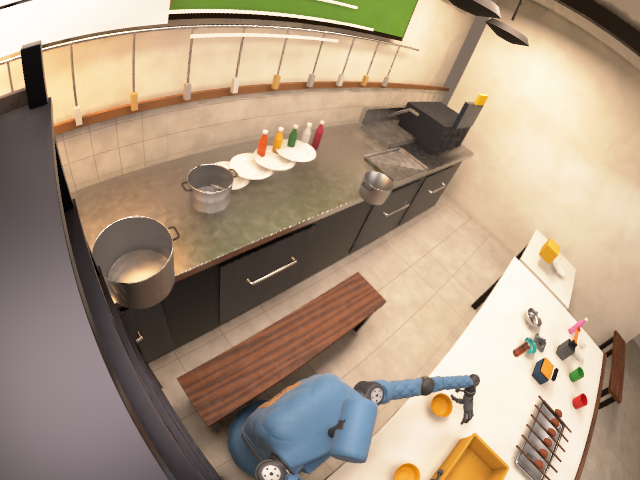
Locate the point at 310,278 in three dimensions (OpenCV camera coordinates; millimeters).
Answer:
(-86, 348, 2819)

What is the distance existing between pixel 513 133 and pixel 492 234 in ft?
4.99

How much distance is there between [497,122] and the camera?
3537 millimetres

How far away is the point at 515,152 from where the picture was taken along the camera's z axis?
3.50 meters

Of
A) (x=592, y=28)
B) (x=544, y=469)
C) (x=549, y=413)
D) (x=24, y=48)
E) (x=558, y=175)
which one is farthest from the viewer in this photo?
(x=558, y=175)

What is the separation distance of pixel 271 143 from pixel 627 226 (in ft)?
13.98

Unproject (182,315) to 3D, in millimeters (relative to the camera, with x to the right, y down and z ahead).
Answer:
(-838, 460, 1751)

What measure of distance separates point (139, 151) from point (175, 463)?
203.6cm

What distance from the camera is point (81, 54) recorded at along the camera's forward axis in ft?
3.88

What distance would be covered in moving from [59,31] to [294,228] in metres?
1.51

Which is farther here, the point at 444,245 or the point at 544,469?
the point at 444,245

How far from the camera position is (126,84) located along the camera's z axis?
1532mm

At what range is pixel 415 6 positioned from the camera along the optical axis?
2428mm

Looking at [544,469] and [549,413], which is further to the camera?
[549,413]

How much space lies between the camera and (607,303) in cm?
300.3

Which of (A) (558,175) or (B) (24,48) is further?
(A) (558,175)

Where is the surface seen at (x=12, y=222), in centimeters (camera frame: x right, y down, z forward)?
(-38.2, -2.2, 25.6)

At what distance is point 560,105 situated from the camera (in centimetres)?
280.4

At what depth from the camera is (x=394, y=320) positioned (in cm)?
274.1

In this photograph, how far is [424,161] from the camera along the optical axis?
284.3 centimetres

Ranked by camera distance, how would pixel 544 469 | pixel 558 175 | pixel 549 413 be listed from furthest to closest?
1. pixel 558 175
2. pixel 549 413
3. pixel 544 469

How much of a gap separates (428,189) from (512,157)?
1484 mm

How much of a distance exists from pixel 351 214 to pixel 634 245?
3752 mm
